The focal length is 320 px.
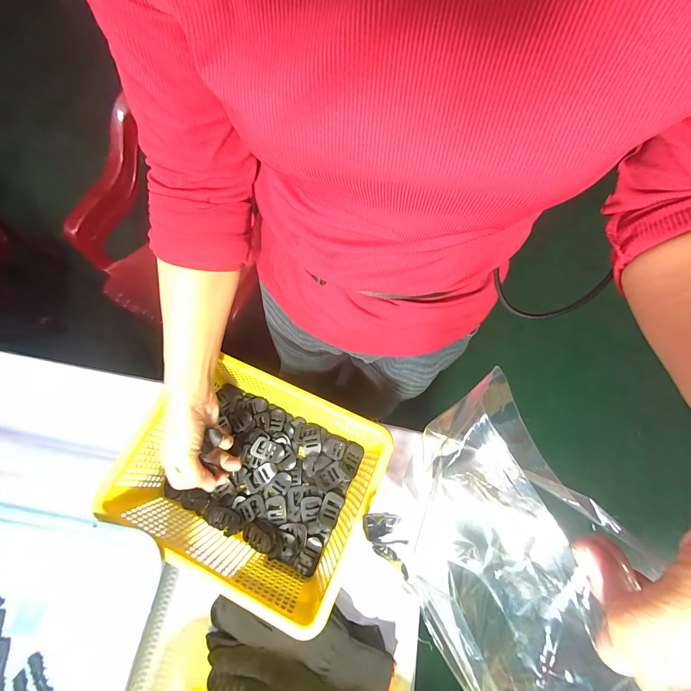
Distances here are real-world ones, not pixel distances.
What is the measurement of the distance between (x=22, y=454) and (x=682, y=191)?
83.1cm

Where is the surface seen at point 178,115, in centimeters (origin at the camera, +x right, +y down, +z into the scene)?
(-11.1, -15.3, 21.5)

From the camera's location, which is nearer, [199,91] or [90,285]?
[199,91]

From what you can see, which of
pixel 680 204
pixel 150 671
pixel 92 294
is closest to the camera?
pixel 680 204

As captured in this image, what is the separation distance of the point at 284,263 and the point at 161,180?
12.4 centimetres

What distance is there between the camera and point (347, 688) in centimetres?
32.9

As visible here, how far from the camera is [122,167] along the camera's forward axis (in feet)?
2.808

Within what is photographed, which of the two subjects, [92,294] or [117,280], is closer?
[117,280]

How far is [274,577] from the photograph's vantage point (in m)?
0.355

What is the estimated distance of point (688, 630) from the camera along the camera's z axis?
0.088m

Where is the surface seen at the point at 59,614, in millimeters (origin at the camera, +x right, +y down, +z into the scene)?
(-345, 326, 391)

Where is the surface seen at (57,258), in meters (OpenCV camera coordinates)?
(-1.238, -0.374, 1.387)

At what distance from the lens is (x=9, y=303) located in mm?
1108

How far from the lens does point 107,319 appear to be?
1.589m

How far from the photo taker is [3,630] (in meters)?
0.372

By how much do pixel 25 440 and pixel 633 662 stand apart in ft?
2.470

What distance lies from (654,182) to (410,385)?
0.326 m

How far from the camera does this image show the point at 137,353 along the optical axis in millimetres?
1726

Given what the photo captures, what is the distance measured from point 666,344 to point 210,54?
26.4 centimetres

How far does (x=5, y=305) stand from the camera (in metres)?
1.092

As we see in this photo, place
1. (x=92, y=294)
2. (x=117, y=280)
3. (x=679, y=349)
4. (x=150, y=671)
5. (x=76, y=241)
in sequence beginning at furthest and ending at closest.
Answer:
(x=92, y=294) → (x=117, y=280) → (x=76, y=241) → (x=150, y=671) → (x=679, y=349)

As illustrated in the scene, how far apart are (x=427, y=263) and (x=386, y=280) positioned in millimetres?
37

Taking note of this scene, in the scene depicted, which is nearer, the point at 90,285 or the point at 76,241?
the point at 76,241
